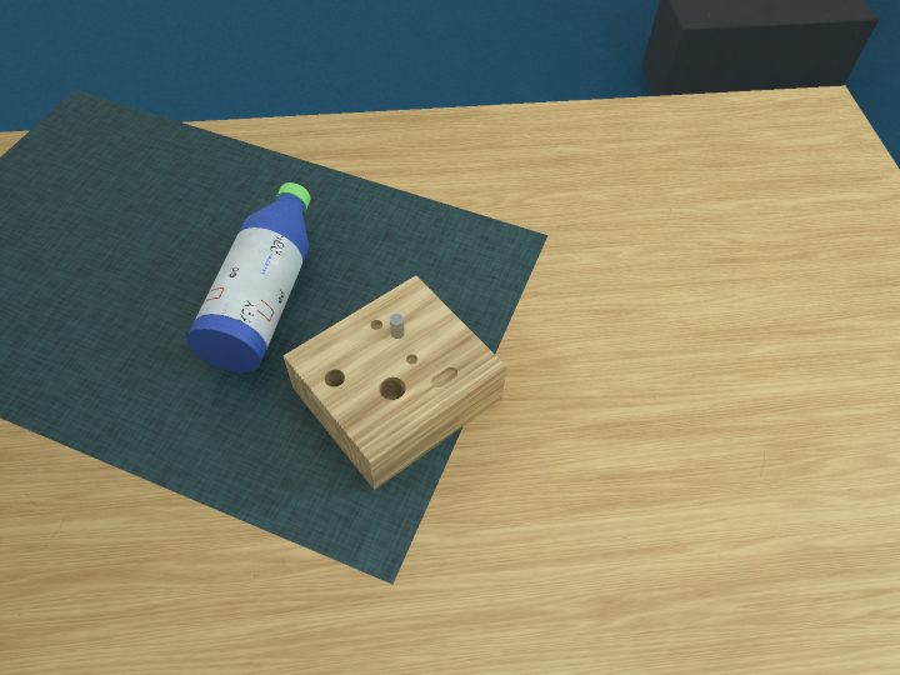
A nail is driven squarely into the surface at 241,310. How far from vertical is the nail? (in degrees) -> 24
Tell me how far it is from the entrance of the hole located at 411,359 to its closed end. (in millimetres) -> 5
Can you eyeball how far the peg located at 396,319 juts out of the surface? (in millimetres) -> 19
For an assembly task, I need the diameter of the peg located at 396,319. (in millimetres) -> 11
